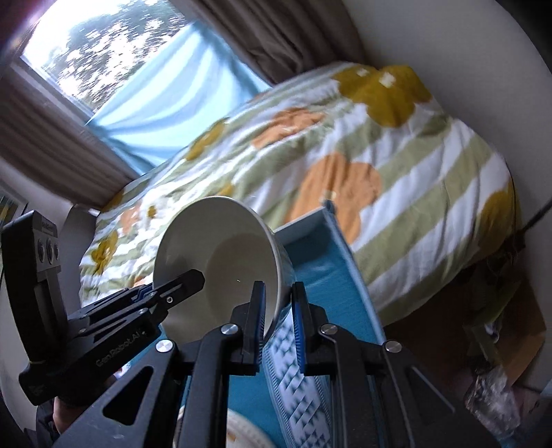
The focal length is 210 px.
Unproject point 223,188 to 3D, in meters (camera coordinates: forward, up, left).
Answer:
(0.675, 0.153, 0.175)

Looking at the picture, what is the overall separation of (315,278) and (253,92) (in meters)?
1.367

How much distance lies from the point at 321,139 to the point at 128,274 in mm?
1023

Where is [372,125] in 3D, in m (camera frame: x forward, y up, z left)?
(0.489, 0.305, -0.268)

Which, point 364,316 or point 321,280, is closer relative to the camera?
point 364,316

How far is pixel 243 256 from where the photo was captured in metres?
0.151

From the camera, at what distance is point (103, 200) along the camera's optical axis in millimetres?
1242

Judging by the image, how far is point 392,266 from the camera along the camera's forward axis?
0.373 m

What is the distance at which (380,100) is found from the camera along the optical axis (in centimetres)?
46.8

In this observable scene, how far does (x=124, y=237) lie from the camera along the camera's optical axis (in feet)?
3.167

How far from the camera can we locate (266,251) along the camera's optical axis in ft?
0.461

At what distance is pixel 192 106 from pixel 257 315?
144.5 cm

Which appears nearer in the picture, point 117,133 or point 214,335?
point 214,335

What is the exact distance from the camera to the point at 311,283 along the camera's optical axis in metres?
0.243

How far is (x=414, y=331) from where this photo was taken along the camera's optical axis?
614mm

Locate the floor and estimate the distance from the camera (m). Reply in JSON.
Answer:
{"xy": [422, 330], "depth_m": 0.597}

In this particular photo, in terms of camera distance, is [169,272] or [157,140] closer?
[169,272]

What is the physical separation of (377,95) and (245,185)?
0.488 m
